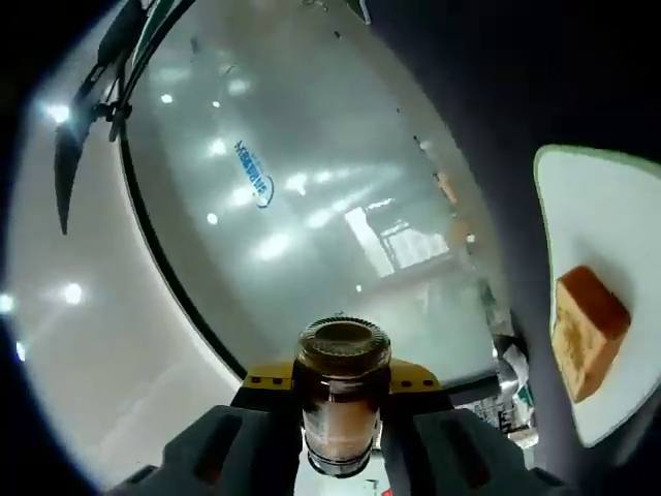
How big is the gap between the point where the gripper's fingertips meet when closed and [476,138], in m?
0.344

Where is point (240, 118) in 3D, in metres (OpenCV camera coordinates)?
(-0.342, -0.454, 0.568)

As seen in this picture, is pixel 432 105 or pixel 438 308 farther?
pixel 438 308

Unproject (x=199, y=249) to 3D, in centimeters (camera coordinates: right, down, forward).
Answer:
(-66.3, -1.9, 86.0)

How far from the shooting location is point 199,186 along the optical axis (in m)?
0.725

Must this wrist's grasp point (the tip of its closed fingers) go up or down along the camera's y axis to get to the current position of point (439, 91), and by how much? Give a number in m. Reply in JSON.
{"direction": "up", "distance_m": 0.350}

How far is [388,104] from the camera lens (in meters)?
0.449

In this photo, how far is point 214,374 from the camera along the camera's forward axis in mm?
1107

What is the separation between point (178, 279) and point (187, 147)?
2.616 ft

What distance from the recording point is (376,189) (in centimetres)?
54.4

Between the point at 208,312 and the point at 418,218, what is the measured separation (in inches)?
45.89

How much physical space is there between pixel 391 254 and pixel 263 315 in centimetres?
60.6

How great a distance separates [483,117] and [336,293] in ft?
2.058

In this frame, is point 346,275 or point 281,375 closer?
point 281,375

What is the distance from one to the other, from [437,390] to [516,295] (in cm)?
49.1

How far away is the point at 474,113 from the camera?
0.694 ft

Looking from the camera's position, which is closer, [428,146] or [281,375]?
[281,375]

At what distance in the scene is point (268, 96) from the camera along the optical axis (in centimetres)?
51.8

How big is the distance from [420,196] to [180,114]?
1.061 meters

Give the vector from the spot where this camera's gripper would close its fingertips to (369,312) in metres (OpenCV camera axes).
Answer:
(0.077, 0.138, 0.566)

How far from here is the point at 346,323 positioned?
0.318 ft

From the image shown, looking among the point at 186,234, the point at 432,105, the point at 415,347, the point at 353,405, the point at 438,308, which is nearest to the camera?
the point at 353,405

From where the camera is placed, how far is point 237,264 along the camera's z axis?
2.632 ft

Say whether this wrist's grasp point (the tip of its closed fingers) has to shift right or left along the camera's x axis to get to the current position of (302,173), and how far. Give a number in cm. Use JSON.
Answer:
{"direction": "left", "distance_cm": 12.5}

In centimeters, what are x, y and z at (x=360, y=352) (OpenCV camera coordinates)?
(0.7, 3.8, 7.8)

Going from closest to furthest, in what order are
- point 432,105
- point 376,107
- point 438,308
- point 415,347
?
point 432,105 < point 376,107 < point 438,308 < point 415,347

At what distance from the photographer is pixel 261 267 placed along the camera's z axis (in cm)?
76.2
